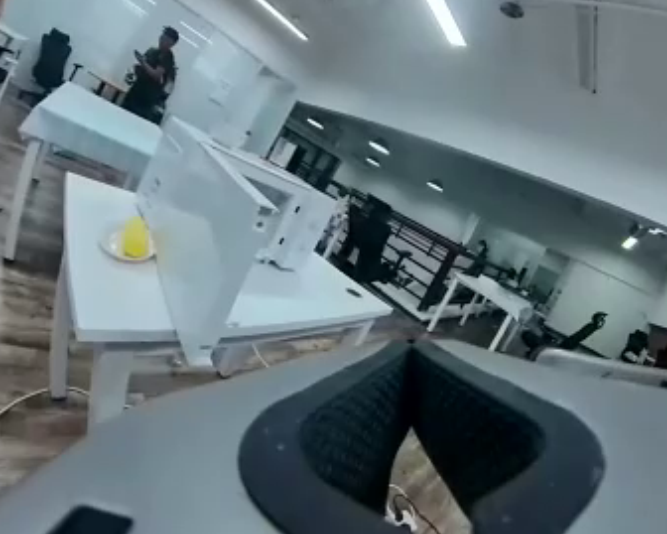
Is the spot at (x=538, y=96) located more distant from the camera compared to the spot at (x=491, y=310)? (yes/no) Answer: No.
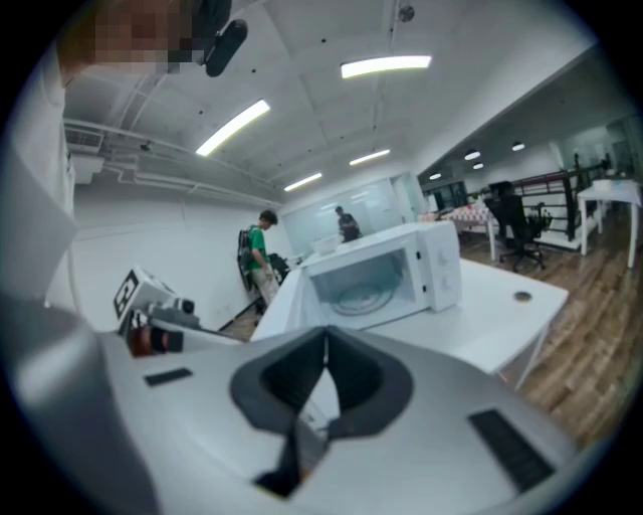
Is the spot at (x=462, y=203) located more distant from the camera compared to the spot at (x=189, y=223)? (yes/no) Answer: Yes.
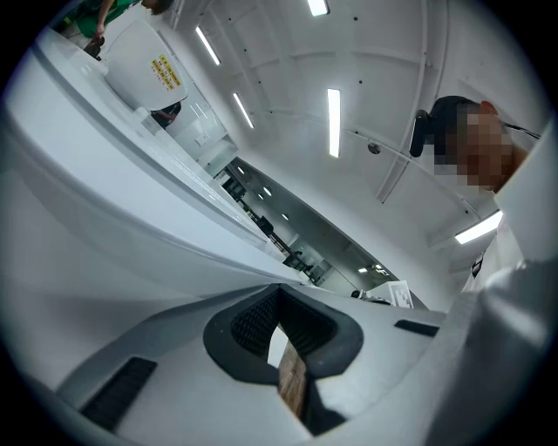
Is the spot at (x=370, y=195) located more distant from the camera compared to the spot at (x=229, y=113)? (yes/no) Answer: No.
